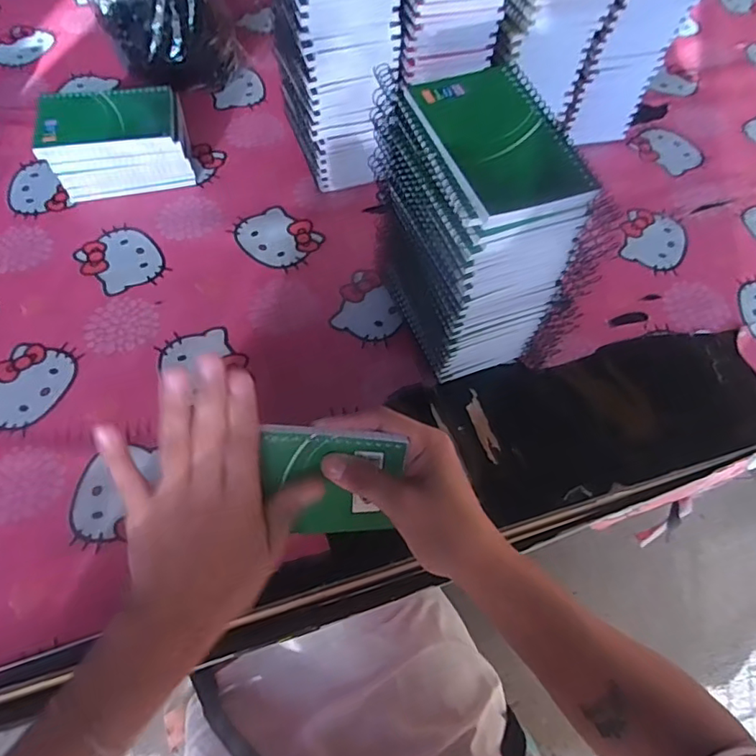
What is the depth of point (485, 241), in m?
0.405
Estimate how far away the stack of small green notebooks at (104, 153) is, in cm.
60.0
